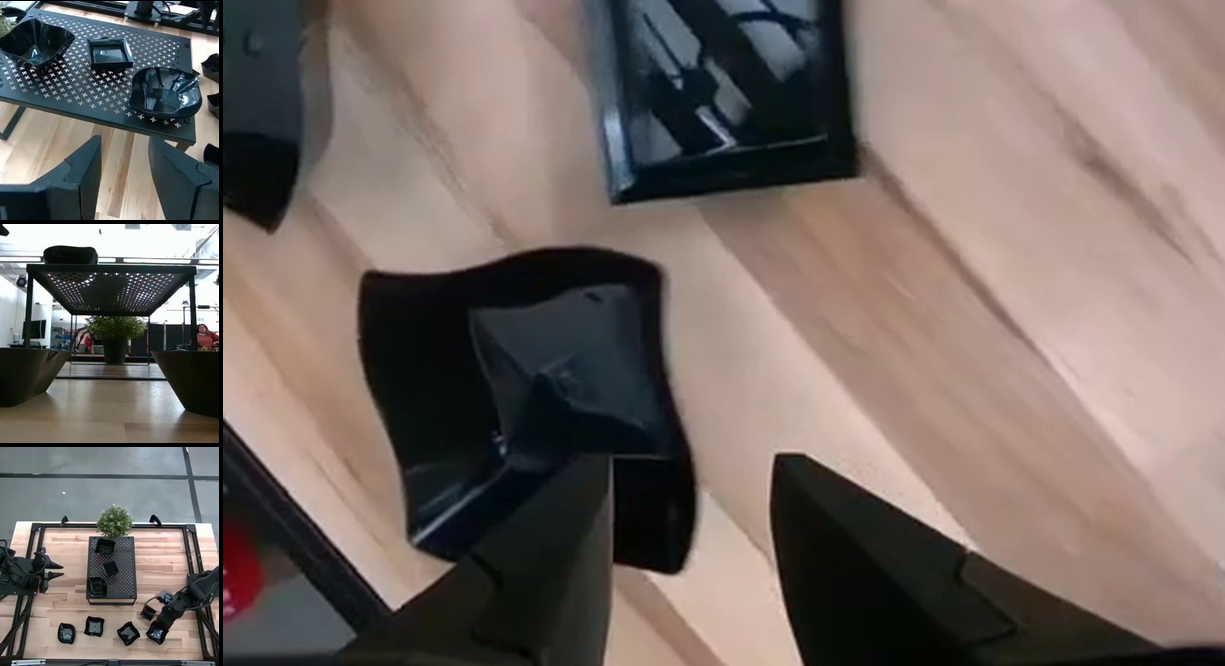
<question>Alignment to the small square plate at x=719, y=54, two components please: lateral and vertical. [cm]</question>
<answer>Right: 1.2 centimeters; up: 5.7 centimeters</answer>
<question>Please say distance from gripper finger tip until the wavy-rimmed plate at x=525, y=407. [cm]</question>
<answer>~11.1 centimeters</answer>
